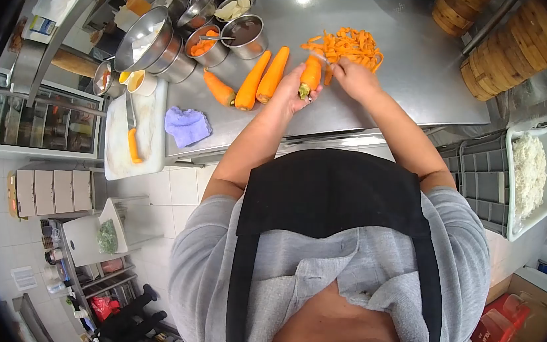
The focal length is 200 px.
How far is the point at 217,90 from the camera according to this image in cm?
50.1

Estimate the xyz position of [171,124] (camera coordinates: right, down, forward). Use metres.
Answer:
(-0.306, -0.138, 0.539)

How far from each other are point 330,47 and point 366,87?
196 millimetres

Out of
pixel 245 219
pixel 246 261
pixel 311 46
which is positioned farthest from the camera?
pixel 311 46

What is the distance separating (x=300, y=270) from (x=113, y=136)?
0.878 m

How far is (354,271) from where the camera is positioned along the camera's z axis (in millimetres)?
151

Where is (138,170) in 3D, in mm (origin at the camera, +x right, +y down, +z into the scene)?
(-472, -1, 594)

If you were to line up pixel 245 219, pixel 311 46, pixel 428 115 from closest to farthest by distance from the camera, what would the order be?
pixel 245 219
pixel 428 115
pixel 311 46

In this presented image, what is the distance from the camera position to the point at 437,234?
14.3 centimetres

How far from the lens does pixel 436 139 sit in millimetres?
768

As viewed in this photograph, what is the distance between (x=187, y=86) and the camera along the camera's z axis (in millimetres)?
624

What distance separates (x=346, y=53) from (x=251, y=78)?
26.2 cm

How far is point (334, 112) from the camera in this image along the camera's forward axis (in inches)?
18.65

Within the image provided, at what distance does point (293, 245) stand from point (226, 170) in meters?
0.224

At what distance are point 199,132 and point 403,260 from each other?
546 millimetres

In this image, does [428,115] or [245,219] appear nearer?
[245,219]

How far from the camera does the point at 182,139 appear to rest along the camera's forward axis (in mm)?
535

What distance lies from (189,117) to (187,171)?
1103 mm

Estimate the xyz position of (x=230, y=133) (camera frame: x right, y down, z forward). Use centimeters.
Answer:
(-11.6, -10.1, 53.2)

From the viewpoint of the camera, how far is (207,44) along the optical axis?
49.5 cm

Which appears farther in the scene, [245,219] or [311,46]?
[311,46]

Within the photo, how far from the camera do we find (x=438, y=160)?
27.5 centimetres
